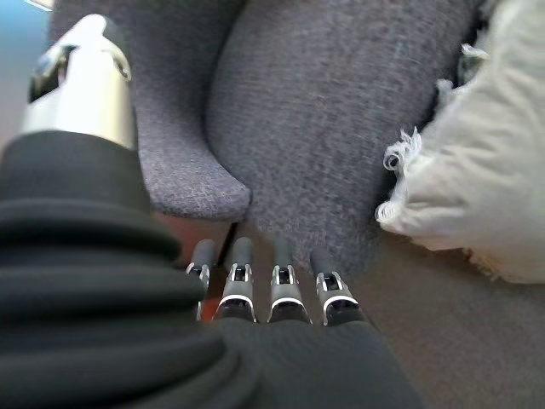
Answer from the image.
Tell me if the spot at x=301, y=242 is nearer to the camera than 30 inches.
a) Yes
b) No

a

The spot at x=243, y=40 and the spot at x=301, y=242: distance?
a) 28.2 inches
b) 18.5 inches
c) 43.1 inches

b

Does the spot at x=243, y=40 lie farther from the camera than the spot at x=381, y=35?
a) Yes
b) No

a

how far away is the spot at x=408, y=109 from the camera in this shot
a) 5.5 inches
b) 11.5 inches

b

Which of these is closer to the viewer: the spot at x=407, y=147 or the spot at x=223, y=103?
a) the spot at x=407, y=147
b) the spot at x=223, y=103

a

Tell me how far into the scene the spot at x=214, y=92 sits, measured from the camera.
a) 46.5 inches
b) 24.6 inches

b

